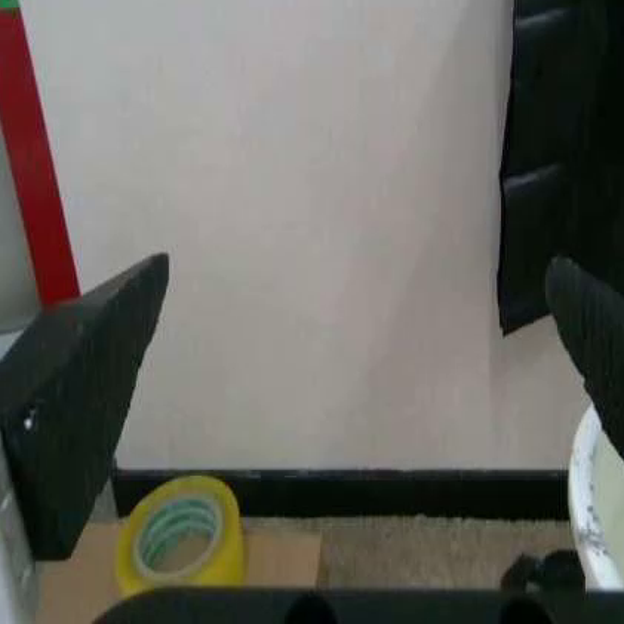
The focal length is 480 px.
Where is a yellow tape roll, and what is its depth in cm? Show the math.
Location: (193, 504)
Edges: (117, 540), (241, 527)
Size in pixels = sqrt((241 - 117)**2 + (540 - 527)**2) = 125 px
Physical size ~ 12.7 cm
Depth = focal length * physical size / size in pixels = 480 * 12.7 / 125 = 48.8 cm
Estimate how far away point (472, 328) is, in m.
0.500
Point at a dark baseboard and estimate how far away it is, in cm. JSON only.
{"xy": [269, 494], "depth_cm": 58.8}
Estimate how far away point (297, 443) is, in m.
0.567
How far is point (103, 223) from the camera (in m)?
0.533
